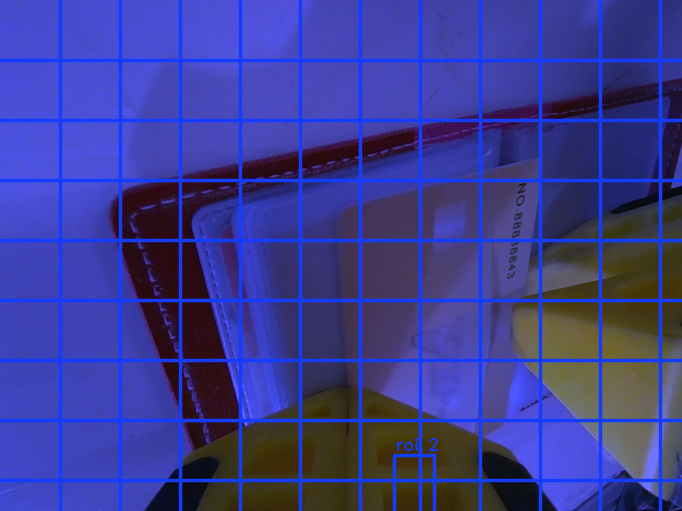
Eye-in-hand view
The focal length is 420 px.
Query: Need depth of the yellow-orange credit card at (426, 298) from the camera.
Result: 9 centimeters
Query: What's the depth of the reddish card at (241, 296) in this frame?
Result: 7 centimeters
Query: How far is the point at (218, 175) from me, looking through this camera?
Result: 7 centimeters
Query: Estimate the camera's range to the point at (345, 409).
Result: 8 centimeters
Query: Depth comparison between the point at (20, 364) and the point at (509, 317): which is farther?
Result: The point at (509, 317)
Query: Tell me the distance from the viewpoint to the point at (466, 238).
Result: 9 centimeters
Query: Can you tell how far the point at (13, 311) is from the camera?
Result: 6 centimeters
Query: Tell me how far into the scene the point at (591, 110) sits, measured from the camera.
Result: 11 centimeters
